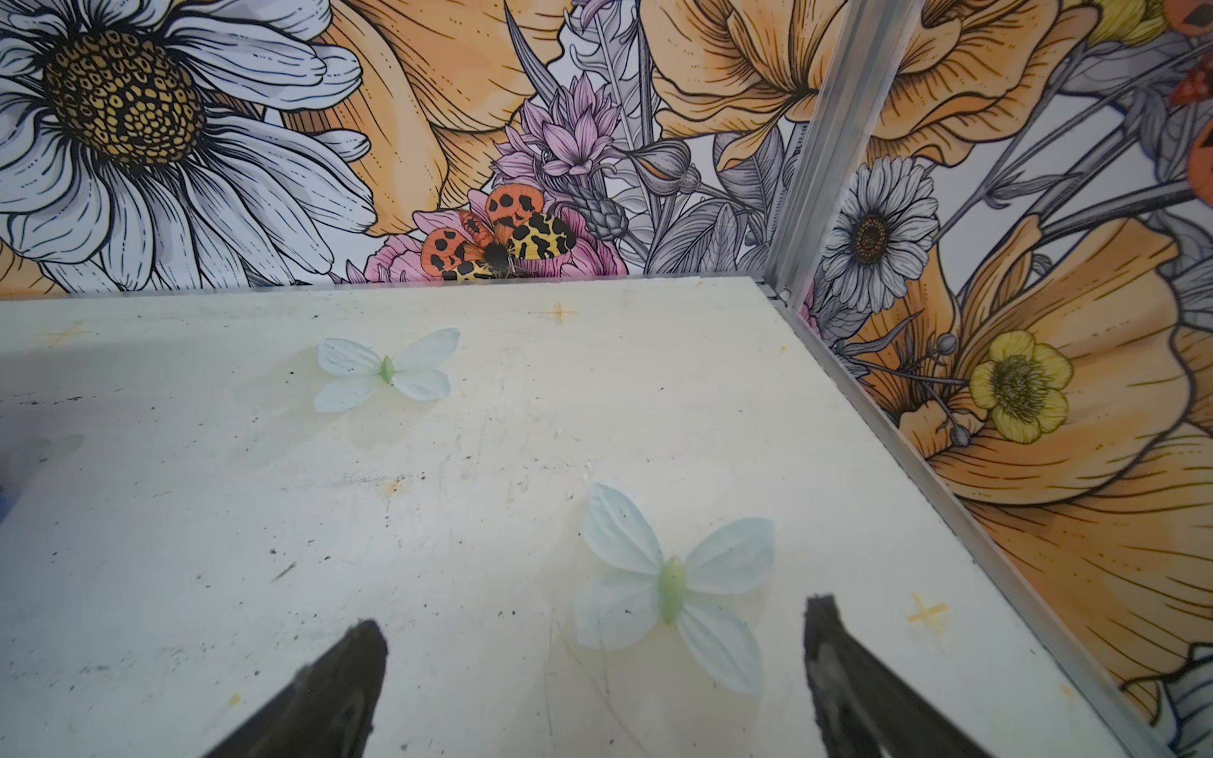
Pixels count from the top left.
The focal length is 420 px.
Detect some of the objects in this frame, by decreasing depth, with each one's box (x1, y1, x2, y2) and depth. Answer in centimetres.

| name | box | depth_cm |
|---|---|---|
| pale blue butterfly | [313, 328, 460, 412] | 31.3 |
| pale blue butterfly | [574, 484, 774, 695] | 20.1 |

